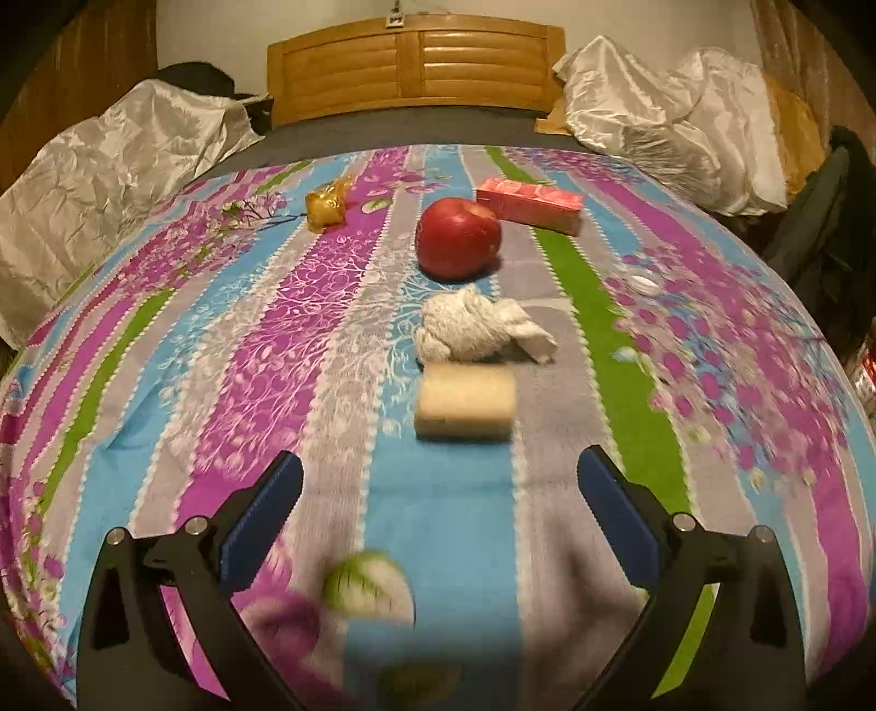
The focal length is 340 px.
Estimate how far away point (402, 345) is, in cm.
22.0
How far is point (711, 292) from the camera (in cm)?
27.3
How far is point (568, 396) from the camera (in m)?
0.197
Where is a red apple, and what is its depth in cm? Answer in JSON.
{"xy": [457, 238], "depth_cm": 26.5}
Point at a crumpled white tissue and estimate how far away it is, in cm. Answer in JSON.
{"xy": [477, 326], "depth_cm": 18.9}
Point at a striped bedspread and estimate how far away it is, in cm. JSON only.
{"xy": [263, 339], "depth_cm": 22.9}
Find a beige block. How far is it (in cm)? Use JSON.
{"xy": [466, 402], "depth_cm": 16.6}
